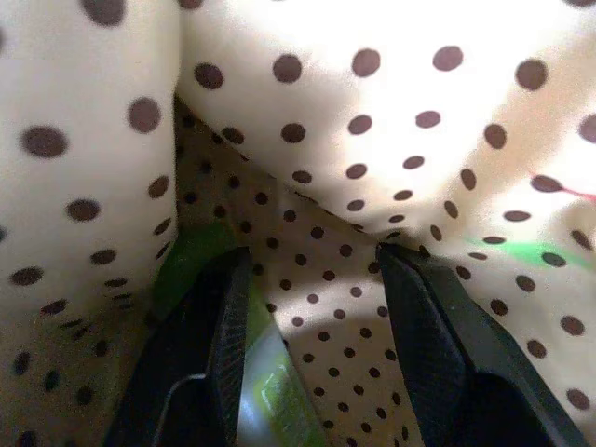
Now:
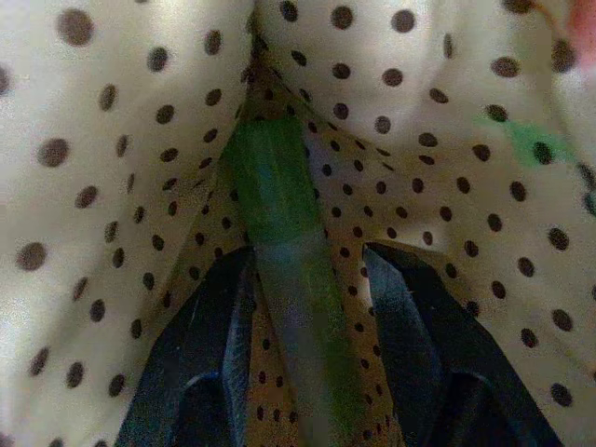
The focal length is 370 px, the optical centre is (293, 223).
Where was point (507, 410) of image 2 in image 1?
on the gripper
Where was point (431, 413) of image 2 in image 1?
on the gripper
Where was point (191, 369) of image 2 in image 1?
on the gripper
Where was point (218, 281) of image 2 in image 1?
on the gripper
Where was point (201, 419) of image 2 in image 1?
on the gripper
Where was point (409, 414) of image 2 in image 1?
on the gripper
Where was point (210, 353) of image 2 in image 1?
on the gripper
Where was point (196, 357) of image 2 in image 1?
on the gripper
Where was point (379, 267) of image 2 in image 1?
on the gripper
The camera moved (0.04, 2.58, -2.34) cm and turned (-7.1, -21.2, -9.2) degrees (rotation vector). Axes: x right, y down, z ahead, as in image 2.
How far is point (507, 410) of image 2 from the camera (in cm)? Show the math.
Same point in image 1: it moves with the camera, so can't triangulate
Estimated depth ≈ 5.6 cm
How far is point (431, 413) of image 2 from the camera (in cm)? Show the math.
Same point in image 1: it moves with the camera, so can't triangulate
Estimated depth ≈ 6.4 cm
